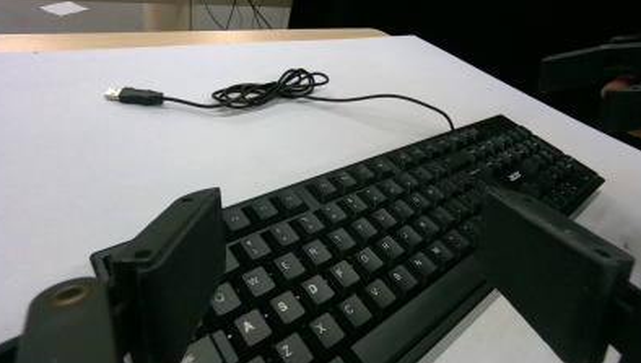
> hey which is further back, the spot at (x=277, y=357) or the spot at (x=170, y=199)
The spot at (x=170, y=199), it's more distant.
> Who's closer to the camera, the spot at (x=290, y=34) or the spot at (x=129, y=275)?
That's the spot at (x=129, y=275).
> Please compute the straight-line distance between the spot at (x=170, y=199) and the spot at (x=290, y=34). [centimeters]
Approximately 42.4 cm.
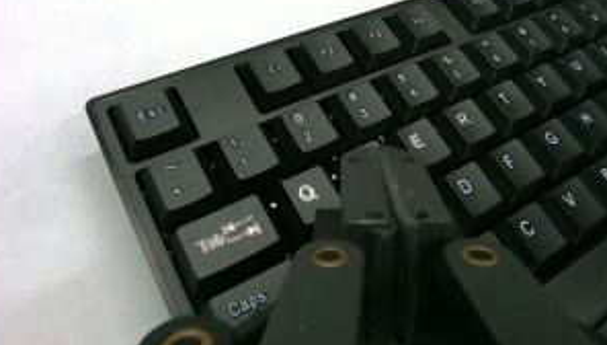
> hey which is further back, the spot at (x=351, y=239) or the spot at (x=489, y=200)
The spot at (x=489, y=200), it's more distant.
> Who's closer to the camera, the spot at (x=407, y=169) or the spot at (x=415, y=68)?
That's the spot at (x=407, y=169).
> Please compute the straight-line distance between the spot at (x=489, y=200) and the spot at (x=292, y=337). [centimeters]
Approximately 8.8 cm.
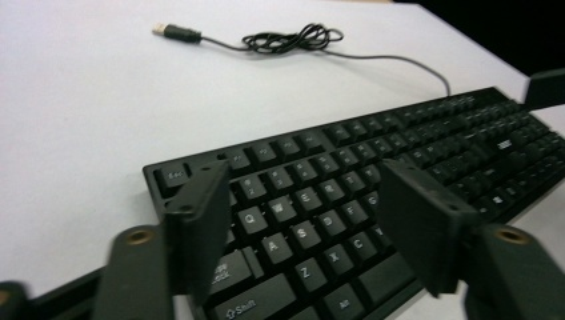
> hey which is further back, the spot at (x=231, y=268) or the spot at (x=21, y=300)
The spot at (x=231, y=268), it's more distant.
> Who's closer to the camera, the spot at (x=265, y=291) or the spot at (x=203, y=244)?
That's the spot at (x=203, y=244).
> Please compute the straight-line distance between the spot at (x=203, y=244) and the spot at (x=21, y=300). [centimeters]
Approximately 3.4 cm.
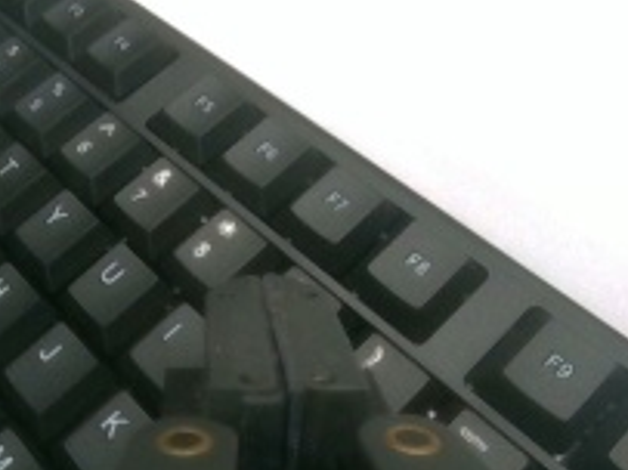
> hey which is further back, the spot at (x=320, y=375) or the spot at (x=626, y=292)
The spot at (x=626, y=292), it's more distant.
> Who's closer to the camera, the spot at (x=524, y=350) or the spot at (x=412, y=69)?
That's the spot at (x=524, y=350).
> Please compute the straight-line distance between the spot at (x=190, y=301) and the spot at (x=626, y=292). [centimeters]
Approximately 8.8 cm.
